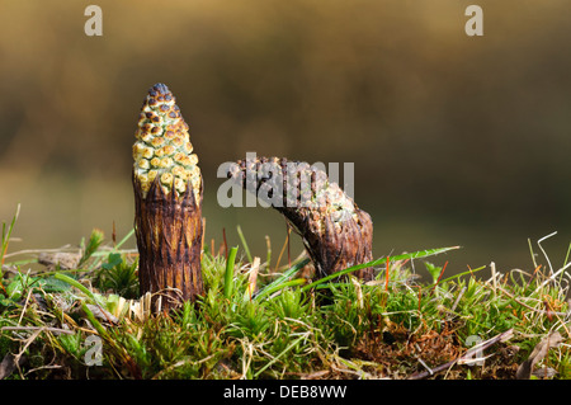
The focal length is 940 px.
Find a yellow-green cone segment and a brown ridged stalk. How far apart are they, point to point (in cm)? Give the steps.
Yellow-green cone segment: pixel (164, 145), depth ≈ 22.3 cm
Brown ridged stalk: pixel (166, 203), depth ≈ 22.4 cm
Gap in the image plane ≈ 1.4 cm
Depth gap = 22.4 - 22.3 = 0.1 cm
Total distance = √(gap in the image plane² + depth gap²) = √(1.4² + 0.1²) = 1.4 cm
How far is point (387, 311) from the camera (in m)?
0.23
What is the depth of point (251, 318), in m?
0.23
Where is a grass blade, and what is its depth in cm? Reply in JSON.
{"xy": [380, 262], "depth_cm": 23.3}
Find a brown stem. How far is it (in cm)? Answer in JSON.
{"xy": [169, 243], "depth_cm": 22.7}
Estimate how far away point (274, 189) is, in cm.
23.9
